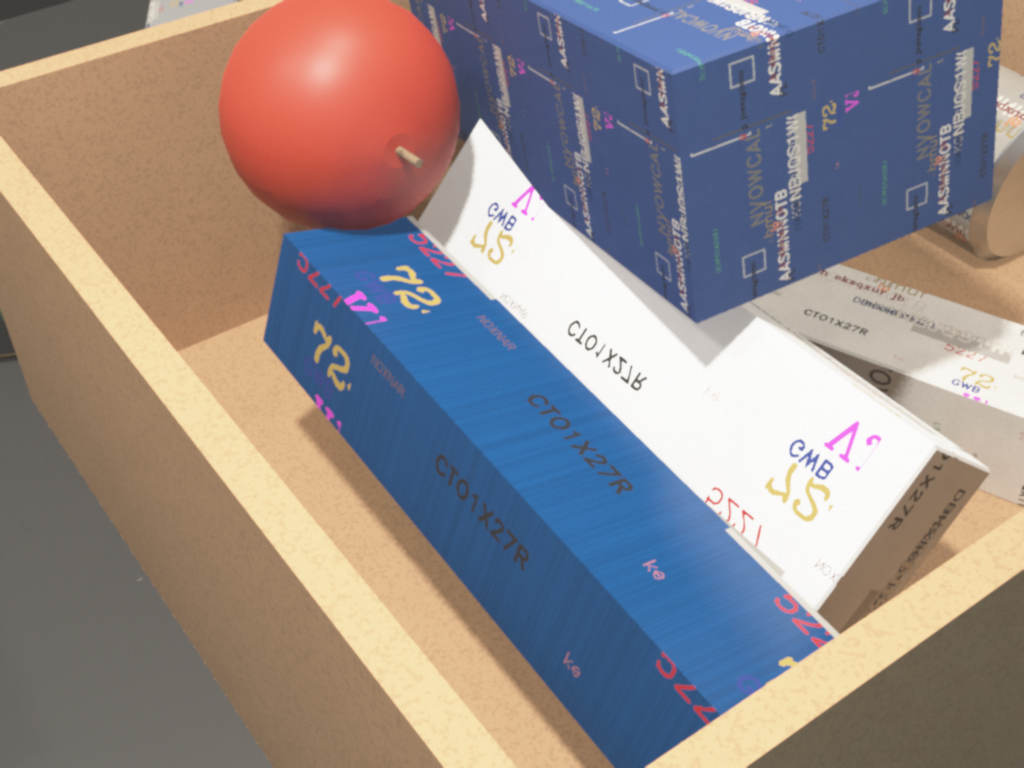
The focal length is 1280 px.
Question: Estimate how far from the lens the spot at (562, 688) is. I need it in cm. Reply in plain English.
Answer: The depth is 30.5 cm.

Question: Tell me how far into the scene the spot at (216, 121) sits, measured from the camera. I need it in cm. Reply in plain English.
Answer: Looks like 42.2 cm.

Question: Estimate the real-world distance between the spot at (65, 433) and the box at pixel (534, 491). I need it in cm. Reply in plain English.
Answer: ~18.5 cm

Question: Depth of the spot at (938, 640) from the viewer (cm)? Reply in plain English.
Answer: Maybe 22.8 cm.

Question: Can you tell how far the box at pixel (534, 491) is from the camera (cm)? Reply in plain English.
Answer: Close to 30.5 cm.

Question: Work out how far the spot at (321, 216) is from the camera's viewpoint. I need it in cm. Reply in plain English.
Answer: Estimated at 36.5 cm.

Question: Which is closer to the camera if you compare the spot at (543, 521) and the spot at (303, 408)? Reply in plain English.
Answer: Closer: the spot at (543, 521)

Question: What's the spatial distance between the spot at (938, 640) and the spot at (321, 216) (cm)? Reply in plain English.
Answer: Best guess: 21.1 cm.

